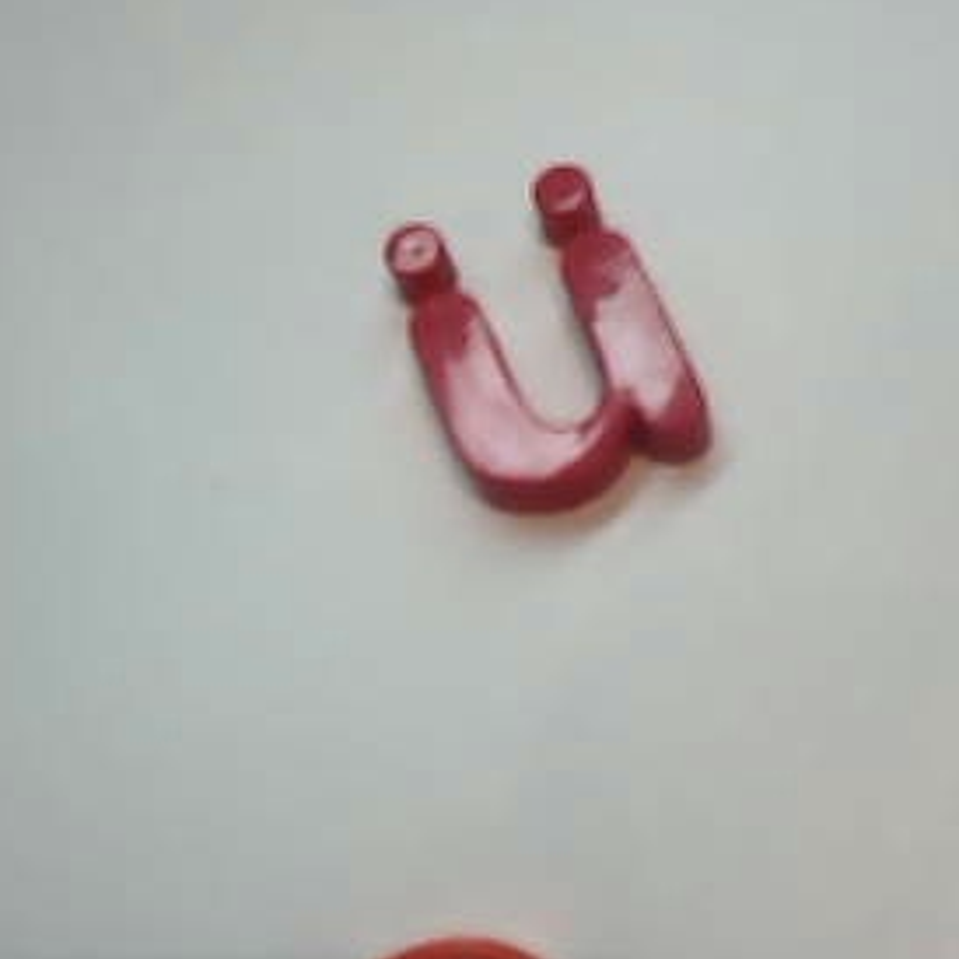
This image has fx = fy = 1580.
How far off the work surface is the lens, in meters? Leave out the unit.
0.123

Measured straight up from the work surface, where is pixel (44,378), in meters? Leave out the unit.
0.000

